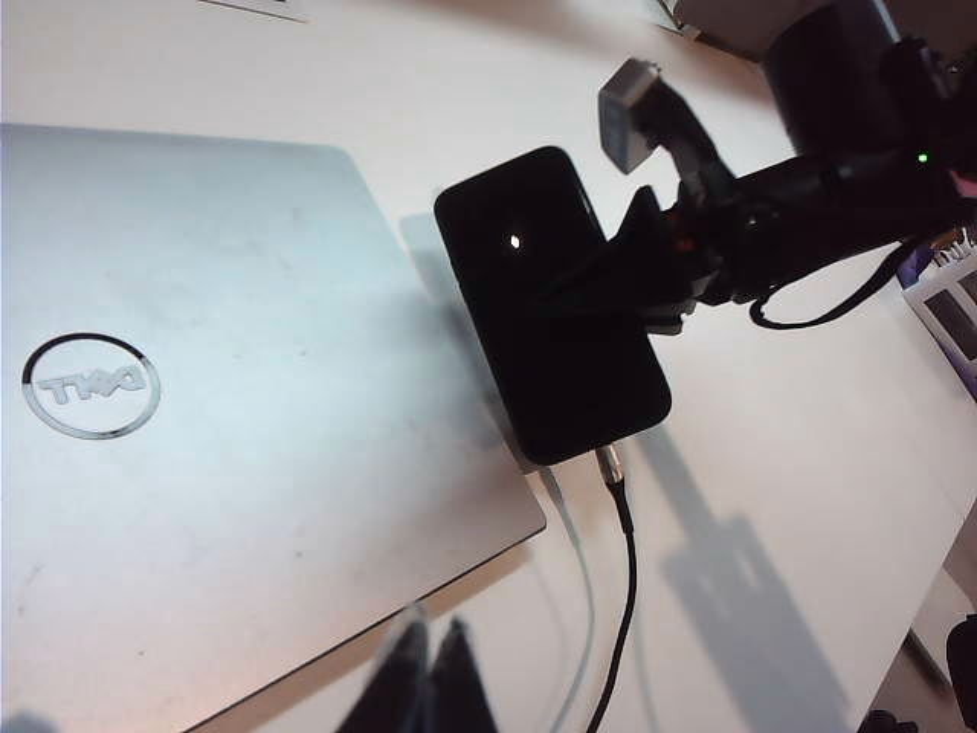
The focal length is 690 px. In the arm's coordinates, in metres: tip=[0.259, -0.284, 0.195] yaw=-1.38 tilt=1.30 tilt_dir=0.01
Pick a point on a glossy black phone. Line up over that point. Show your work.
Glossy black phone: pixel (574, 388)
Going straight down, the gripper lands: below the picture
Offset right in the picture ≈ 0.126 m
Offset up in the picture ≈ 0.190 m
Picture right, in the arm's axes = (cos(yaw), sin(yaw)) = (cos(-1.38), sin(-1.38)) = (0.190, -0.982)
Picture up, in the arm's axes = (-sin(yaw), cos(yaw)) = (0.982, 0.190)
Move = offset right * picture right + offset up * picture up = 0.126 * (0.190, -0.982) + 0.190 * (0.982, 0.190) = (0.211, -0.088) m
Target = tip + move = (0.259, -0.284) + (0.211, -0.088) = (0.470, -0.372) m
Distance to move = sqrt(0.211^2 + (-0.088)^2) = 0.229 m
Lined up to begin with (within 0.02 m)? 0.229 >= 0.02, so no
